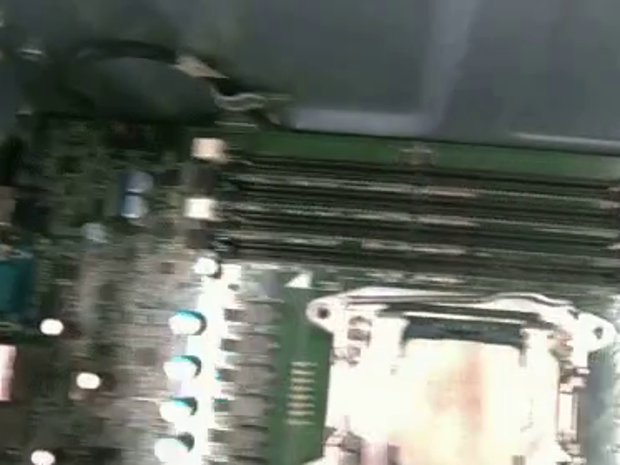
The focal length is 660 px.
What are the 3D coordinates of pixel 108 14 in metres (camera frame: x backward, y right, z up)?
(-0.178, -0.051, 0.056)

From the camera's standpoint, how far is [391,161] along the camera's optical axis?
0.774ft

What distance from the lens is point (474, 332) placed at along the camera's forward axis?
21.7 centimetres

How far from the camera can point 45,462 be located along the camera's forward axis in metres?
0.221

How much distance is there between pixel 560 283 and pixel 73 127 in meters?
0.185

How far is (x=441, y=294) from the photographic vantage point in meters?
0.224

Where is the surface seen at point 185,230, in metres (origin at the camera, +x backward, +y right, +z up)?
(-0.240, -0.044, 0.001)

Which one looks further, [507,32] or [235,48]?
[235,48]

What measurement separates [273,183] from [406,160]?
0.048 m

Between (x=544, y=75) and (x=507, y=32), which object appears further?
(x=544, y=75)

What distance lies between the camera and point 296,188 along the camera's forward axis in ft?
0.776

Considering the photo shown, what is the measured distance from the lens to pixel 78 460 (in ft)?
0.736

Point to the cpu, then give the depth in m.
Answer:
[446, 396], 0.213 m

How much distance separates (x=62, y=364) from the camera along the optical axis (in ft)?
0.776

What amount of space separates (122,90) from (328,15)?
8.7cm

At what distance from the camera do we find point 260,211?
0.237 meters
